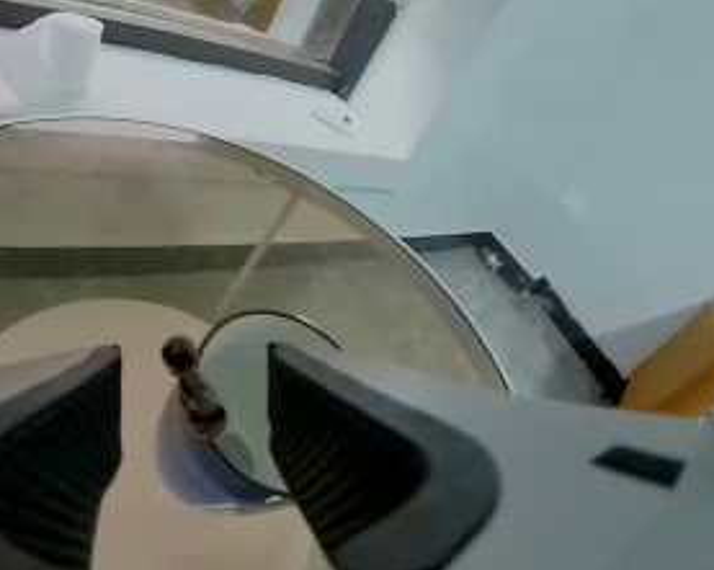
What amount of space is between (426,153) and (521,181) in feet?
2.45

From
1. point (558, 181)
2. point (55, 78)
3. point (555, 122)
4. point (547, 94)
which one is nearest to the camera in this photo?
point (55, 78)

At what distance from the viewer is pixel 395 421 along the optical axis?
8.9 centimetres

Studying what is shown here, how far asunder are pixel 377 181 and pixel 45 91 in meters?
0.72

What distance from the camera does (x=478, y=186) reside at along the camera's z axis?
1295mm

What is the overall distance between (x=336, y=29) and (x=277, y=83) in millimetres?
274

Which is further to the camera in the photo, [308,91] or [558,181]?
[558,181]

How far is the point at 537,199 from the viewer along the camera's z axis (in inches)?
64.82

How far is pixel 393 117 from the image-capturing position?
89.6cm

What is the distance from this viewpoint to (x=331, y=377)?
105mm

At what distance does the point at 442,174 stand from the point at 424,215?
18.6 cm

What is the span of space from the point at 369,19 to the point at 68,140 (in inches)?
32.85

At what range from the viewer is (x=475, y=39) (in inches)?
28.91

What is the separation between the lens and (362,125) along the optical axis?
894mm

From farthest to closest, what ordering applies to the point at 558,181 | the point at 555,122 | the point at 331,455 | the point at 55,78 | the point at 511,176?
1. the point at 558,181
2. the point at 511,176
3. the point at 555,122
4. the point at 55,78
5. the point at 331,455

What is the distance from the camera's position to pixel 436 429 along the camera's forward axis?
8.7 cm

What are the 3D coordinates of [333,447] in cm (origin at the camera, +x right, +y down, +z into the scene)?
(-0.4, 4.1, 10.2)

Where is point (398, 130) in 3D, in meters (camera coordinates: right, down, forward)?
(0.111, -0.350, 0.894)

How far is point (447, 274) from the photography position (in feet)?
5.01

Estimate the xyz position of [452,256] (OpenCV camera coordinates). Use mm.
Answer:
(377, -103, 1638)

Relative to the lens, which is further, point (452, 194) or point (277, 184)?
point (452, 194)

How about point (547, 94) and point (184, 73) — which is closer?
point (184, 73)

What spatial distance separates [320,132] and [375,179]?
19.5 centimetres
